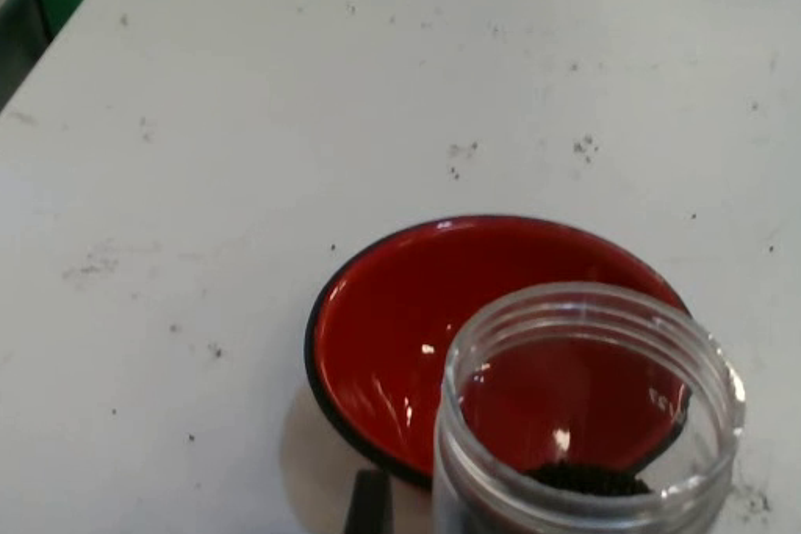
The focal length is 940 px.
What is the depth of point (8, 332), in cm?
46.0
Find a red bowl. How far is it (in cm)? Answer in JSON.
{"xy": [387, 317], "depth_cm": 42.2}
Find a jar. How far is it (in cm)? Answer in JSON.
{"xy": [574, 379], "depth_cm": 24.3}
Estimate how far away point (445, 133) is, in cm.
58.2
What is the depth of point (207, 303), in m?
0.476
